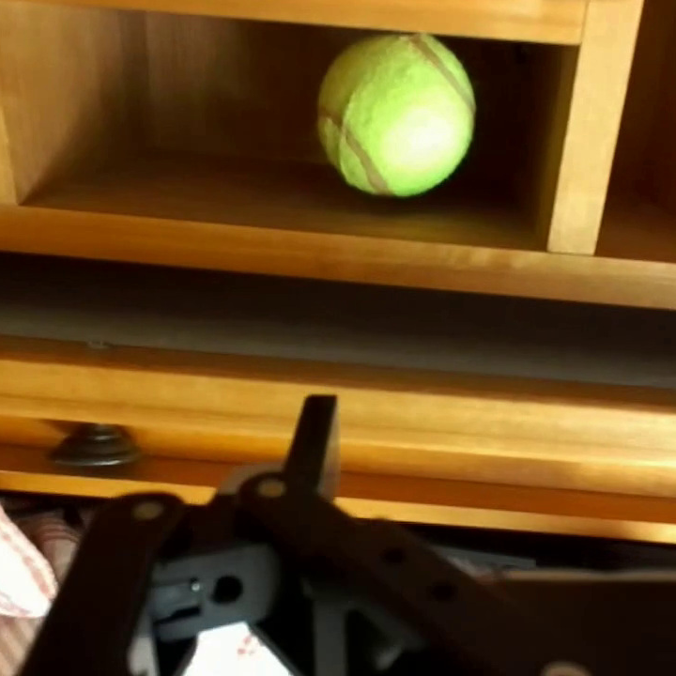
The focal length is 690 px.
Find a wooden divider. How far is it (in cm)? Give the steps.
Location: (593, 121)
Endpoints: (567, 120), (619, 130)
Span in the image = sqrt((619 - 567)^2 + (130 - 120)^2) = 53 px
Real span ≈ 1.8 cm
Depth = focal length * real span / span in the image = 690 * 1.8 / 53 = 23.4 cm
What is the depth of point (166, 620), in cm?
10.6
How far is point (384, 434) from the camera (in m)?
0.226
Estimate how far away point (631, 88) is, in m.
0.360
